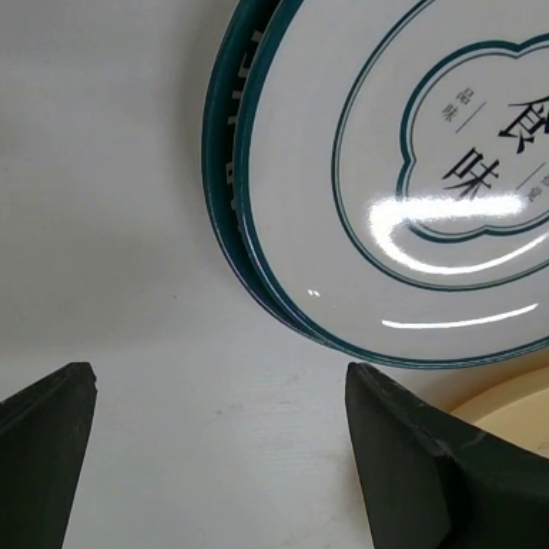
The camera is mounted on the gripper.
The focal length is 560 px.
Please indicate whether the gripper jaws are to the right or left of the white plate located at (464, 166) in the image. Left
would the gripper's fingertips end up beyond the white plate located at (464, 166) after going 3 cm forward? No
